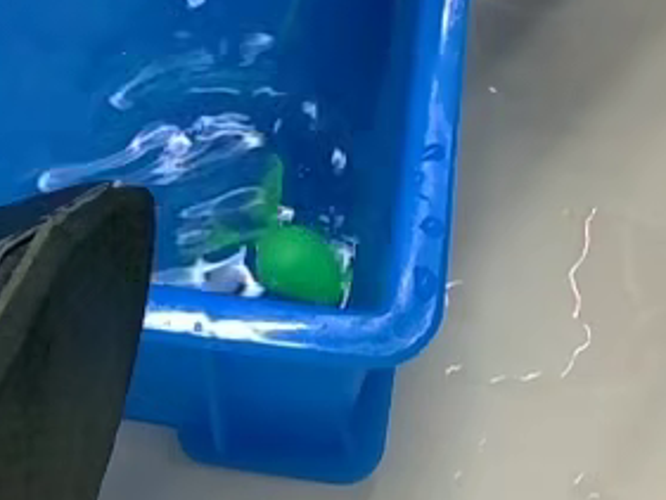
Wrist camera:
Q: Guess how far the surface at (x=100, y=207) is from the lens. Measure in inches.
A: 3 in
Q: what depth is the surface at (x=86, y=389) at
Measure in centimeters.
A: 8 cm
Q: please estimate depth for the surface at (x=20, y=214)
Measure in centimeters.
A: 8 cm
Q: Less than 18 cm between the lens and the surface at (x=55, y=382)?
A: Yes
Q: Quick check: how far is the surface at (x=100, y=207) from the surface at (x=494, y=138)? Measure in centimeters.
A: 21 cm
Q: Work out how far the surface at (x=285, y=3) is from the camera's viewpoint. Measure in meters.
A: 0.29 m
